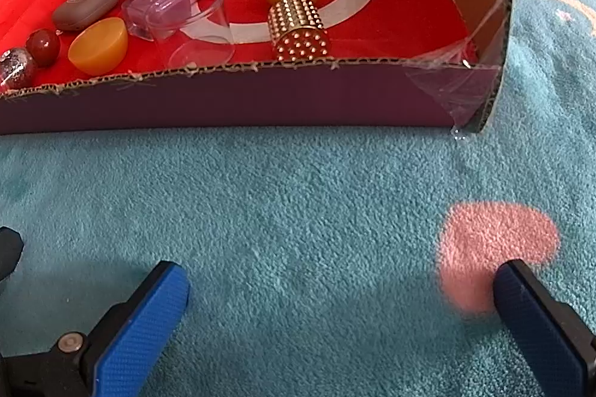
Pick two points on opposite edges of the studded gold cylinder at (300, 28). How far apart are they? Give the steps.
Real span ≈ 2.3 cm
Edge pixels: (270, 34), (322, 24)
Span in pixels = √((322 - 270)² + (34 - 24)²) = 53 px
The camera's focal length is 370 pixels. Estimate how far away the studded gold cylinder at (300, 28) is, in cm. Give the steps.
Distance from the camera = focal length × real span / span in pixels = 370 × 2.3 / 53 = 16.1 cm
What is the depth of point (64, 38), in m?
0.202
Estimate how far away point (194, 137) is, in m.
0.144
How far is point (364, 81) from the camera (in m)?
0.113
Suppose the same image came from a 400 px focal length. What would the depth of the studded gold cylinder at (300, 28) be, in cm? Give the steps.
Distance from the camera = focal length × real span / span in pixels = 400 × 2.3 / 53 = 17.4 cm
